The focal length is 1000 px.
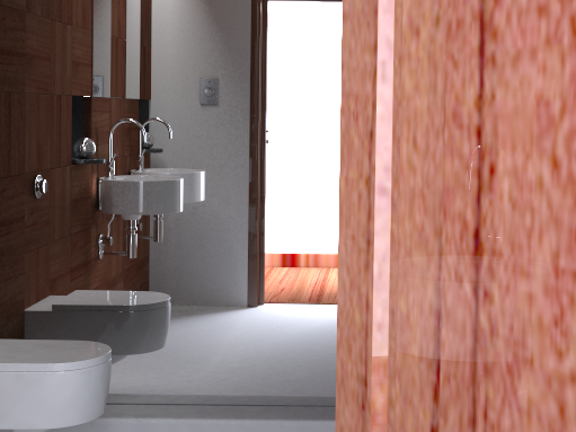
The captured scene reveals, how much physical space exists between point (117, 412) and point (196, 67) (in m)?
1.28

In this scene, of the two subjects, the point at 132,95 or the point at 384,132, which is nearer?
the point at 384,132

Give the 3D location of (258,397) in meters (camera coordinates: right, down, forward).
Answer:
(-0.10, 0.67, 3.79)

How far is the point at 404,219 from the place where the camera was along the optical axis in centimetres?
87

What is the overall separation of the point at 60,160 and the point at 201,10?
751 mm

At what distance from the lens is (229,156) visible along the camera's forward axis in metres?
3.70

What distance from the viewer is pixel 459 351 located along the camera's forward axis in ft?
2.57

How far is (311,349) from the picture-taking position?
148 inches

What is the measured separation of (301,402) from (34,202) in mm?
1222

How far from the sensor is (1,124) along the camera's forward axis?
3.77 m

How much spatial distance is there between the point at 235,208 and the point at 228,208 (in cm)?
2

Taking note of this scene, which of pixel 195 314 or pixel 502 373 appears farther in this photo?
pixel 195 314

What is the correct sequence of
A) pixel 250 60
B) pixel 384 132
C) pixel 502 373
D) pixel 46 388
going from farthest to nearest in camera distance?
pixel 250 60
pixel 46 388
pixel 384 132
pixel 502 373

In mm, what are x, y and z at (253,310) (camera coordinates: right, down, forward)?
(-125, 347, 3755)

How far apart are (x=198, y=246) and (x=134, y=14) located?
0.88 m

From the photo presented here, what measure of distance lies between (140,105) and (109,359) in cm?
94

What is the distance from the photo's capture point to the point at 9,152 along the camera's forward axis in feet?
12.4

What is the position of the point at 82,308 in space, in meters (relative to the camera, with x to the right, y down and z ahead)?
(-0.74, 0.33, 3.81)

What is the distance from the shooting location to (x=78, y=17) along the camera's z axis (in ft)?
12.1

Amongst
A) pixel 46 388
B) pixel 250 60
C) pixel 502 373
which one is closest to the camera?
pixel 502 373

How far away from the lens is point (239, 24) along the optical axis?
3651mm

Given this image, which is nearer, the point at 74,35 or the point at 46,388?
the point at 46,388

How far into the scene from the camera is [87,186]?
3.76 meters
